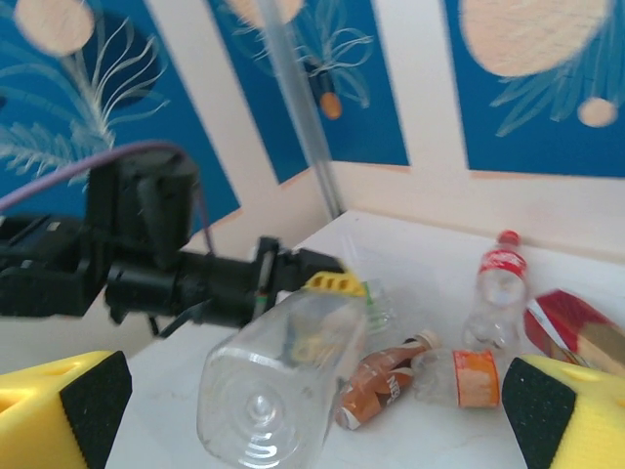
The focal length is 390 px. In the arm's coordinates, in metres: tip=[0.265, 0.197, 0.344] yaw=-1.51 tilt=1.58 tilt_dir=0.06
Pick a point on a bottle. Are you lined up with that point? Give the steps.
Bottle: at (383, 375)
Where the gripper would land if it went straight down: below the image
Offset right in the image ≈ -0.007 m
Offset up in the image ≈ 0.254 m
Image right, in the arm's axes = (cos(yaw), sin(yaw)) = (cos(-1.51), sin(-1.51)) = (0.061, -0.998)
Image up, in the arm's axes = (-sin(yaw), cos(yaw)) = (0.998, 0.061)
Move = offset right · image right + offset up · image up = -0.007 · (0.061, -0.998) + 0.254 · (0.998, 0.061) = (0.253, 0.022) m
Target = tip + move = (0.265, 0.197) + (0.253, 0.022) = (0.518, 0.219) m
Distance to move = √(0.253² + 0.022²) = 0.254 m
Lined up (within 0.02 m)? 0.254 ≥ 0.02, so no
